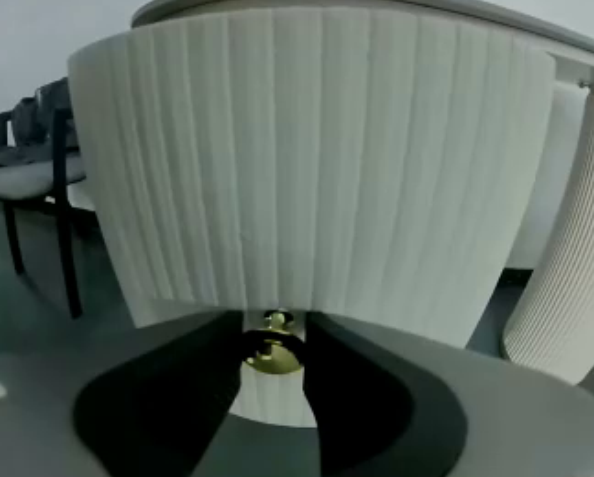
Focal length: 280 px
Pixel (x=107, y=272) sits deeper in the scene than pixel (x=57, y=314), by 17.7 cm.
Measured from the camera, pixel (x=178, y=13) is 17.6 cm away.
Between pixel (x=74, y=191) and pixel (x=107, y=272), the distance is 49.9 cm.
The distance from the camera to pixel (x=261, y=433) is 59.6 cm.
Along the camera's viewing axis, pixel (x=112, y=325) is 73.8 cm out.
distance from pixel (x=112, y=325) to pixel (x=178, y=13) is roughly 85.6 cm
